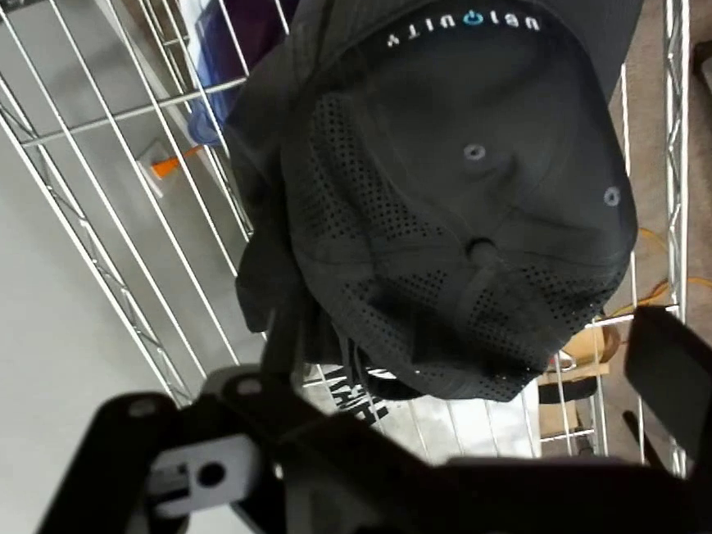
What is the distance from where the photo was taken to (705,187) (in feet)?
4.616

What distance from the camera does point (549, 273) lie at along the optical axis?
286 mm

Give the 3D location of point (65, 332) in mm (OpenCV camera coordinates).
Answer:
(-371, 84, 769)

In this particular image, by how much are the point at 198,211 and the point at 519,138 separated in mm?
1038

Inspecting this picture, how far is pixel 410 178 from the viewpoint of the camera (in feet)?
0.871

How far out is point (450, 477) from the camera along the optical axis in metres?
0.085

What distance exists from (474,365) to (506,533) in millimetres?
240

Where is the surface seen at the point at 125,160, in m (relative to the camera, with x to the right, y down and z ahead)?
(-0.391, -0.181, 1.025)

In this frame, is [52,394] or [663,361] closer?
[663,361]

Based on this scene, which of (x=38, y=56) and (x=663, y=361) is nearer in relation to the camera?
(x=663, y=361)

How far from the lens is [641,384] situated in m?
0.153

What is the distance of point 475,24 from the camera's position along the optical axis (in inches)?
10.09

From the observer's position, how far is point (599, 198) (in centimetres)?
25.7

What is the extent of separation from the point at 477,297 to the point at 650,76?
47.09 inches

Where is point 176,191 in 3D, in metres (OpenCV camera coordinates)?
(-0.345, -0.146, 1.160)

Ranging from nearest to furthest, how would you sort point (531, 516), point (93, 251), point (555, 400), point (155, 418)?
point (531, 516) → point (155, 418) → point (93, 251) → point (555, 400)

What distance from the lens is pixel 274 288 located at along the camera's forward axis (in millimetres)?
327

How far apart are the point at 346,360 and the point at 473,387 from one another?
0.256ft

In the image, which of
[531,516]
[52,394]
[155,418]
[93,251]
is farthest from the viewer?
[52,394]

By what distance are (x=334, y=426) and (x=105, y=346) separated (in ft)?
2.662

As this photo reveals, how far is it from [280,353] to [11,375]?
0.664 meters

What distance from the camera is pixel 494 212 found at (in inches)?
10.99

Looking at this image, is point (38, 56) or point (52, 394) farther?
point (38, 56)
